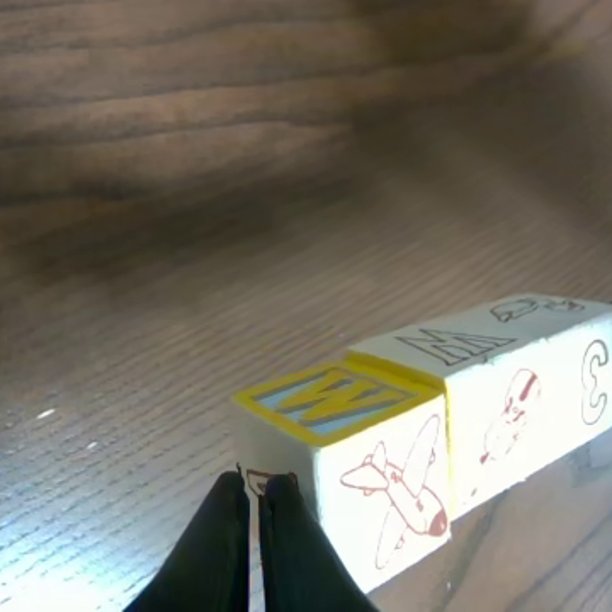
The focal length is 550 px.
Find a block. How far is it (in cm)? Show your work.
Pixel: (522, 356)
Edges: (472, 309), (558, 456)
Size in the image = √((558 - 472)² + (456 - 309)²) = 170 px
Physical size ≈ 3.6 cm
Distance from the camera = focal length × physical size / size in the image = 550 × 3.6 / 170 = 11.6 cm
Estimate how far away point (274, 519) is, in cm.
7.6
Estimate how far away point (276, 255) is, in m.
0.22
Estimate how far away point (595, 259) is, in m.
0.32
